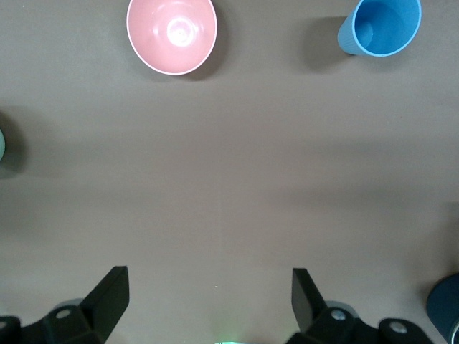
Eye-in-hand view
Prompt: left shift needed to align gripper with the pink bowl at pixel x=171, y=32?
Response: Yes.

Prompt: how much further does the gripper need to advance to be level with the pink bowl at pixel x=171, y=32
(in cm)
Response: 32.1

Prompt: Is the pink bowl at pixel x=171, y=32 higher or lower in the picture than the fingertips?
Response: Higher.

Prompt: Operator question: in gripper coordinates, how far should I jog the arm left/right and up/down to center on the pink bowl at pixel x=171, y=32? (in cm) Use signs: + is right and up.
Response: -8.5, 25.5

